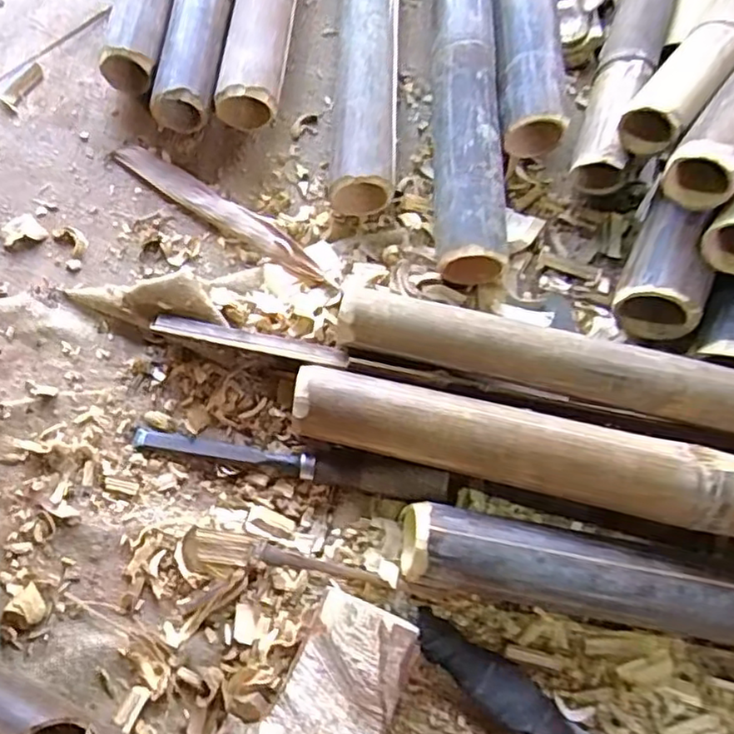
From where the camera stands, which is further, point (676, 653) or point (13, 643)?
point (676, 653)

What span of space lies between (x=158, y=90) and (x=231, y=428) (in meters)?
0.305

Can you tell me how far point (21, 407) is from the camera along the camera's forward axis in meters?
0.472

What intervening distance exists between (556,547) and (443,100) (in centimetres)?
37.7

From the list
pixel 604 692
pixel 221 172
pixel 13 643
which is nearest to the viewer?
pixel 13 643

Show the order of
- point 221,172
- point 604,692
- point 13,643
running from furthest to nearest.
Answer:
point 221,172 → point 604,692 → point 13,643

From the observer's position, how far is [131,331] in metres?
0.512

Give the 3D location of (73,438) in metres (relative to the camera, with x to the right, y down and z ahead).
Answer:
(-0.238, 0.059, 0.472)

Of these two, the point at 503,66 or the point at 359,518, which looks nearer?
the point at 359,518

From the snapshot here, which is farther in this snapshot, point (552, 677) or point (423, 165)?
point (423, 165)

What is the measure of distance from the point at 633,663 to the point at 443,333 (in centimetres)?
26.9

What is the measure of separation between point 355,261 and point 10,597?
15.20 inches

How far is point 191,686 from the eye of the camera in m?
0.431

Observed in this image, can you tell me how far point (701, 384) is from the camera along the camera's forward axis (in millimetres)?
498

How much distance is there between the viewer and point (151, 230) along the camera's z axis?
0.544m

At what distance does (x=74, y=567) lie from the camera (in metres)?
0.449

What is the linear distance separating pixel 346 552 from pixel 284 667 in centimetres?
9.2

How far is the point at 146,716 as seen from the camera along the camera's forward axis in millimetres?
432

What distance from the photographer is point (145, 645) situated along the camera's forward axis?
17.38 inches

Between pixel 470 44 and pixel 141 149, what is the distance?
0.305m

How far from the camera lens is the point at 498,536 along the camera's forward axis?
0.466m

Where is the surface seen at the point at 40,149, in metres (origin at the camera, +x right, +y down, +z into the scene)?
(-0.311, -0.207, 0.548)

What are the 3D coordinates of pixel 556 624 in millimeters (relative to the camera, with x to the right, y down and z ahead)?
(129, 190, 514)
